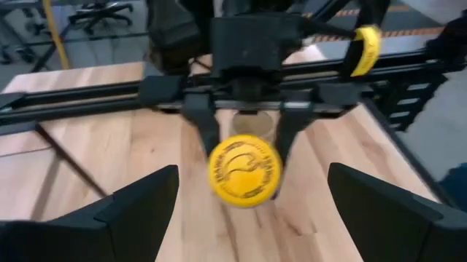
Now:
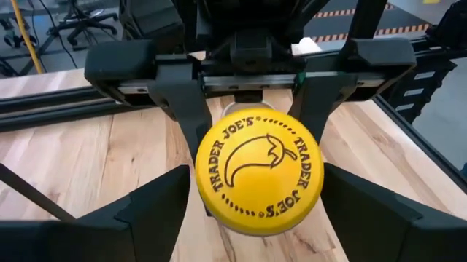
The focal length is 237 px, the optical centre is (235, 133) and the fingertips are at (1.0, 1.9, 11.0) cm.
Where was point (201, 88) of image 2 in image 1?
[213, 110]
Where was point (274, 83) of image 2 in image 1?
[264, 107]
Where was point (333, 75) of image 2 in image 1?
[303, 107]
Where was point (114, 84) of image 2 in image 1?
[155, 103]
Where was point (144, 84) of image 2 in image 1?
[174, 103]
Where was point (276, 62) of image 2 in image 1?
[266, 95]
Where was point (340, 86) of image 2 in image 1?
[305, 117]
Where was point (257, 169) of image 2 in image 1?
[240, 172]
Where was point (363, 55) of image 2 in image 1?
[322, 97]
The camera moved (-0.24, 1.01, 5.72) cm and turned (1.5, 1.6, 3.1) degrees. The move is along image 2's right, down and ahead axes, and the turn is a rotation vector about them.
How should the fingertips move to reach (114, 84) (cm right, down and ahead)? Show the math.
Same point in image 1: (155, 103)
Lens distortion: small
Corrected for the turn = (155, 103) rotated by (-1.5, -1.6, -3.1) degrees = (146, 114)
Parallax in x = 146 - 114 = 32 px
Pixels from centre = 146 - 235 = -89 px
Depth = (focal length · move right - pixels from centre · move ahead) / parallax = (237 · (-0.24) - (-89) · 5.72) / 32 = (-56.88 - (-509.08)) / 32 = 452.2 / 32 = 14.1 cm
Right of the camera = (x - centre x) · depth / focal length = (114 - 235) · 14.1 / 237 = -7.2 cm
Down from the camera = (y - centre y) · depth / focal length = (84 - 133) · 14.1 / 237 = -2.9 cm
Offset = (right, down, depth) - fingertips = (-7.2, -2.9, 14.1) - (1.0, 1.9, 11.0) = (-8.2, -4.8, 3.1) cm
Is that point where the fingertips would close? no
